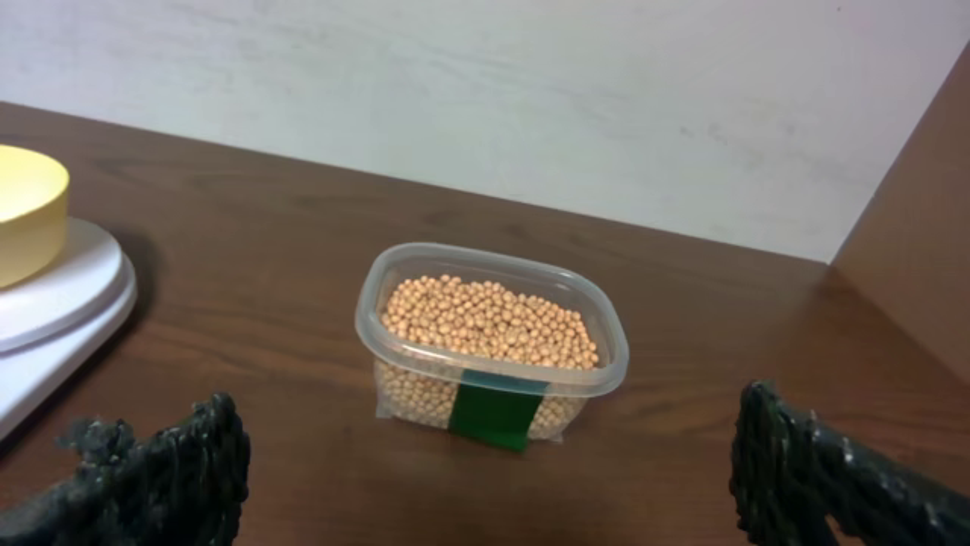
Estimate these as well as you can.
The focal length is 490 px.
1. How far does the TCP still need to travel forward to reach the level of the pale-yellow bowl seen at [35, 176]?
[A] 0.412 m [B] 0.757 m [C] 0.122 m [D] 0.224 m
D
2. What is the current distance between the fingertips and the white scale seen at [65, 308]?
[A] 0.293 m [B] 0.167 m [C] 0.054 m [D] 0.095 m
A
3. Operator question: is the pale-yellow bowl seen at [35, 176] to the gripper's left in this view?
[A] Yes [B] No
A
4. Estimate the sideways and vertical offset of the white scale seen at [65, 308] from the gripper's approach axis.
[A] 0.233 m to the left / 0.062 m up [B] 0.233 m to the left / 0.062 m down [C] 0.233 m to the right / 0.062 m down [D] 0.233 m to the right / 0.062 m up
B
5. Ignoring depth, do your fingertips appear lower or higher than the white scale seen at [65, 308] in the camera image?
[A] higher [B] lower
B
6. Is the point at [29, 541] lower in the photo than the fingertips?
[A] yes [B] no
A
